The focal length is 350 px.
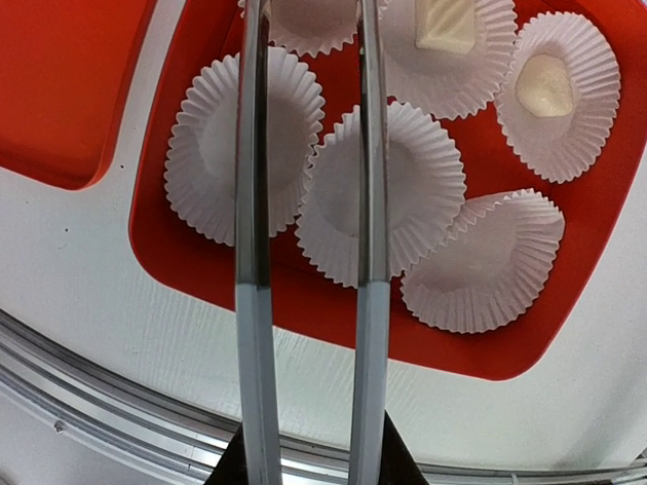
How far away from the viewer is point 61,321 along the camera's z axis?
7.85 inches

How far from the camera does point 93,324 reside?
199mm

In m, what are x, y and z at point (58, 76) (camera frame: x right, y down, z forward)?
(-0.149, -0.094, 0.144)

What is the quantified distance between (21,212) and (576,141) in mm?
327

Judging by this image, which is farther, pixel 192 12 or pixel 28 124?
pixel 28 124

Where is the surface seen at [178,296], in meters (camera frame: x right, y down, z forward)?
(-0.084, 0.031, 0.190)

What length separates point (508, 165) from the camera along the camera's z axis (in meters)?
0.16

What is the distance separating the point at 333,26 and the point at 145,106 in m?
0.10

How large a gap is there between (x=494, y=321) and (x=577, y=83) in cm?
13.0

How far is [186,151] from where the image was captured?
14.5 centimetres

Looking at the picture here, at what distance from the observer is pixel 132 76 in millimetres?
149

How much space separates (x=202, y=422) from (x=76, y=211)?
0.542ft

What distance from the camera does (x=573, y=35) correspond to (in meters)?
0.12

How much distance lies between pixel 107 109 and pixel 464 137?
18.3 cm

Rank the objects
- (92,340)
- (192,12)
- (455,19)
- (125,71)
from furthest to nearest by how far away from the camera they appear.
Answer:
(92,340)
(125,71)
(455,19)
(192,12)

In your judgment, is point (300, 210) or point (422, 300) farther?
point (422, 300)

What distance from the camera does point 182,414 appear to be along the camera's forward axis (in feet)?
0.71

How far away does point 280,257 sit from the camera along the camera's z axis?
17.3 cm

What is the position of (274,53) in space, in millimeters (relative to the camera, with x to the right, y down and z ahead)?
(-19, -75, 126)

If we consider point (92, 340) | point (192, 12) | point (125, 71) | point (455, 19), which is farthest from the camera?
point (92, 340)

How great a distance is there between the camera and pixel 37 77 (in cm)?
14.3

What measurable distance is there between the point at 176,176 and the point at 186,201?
0.01 m
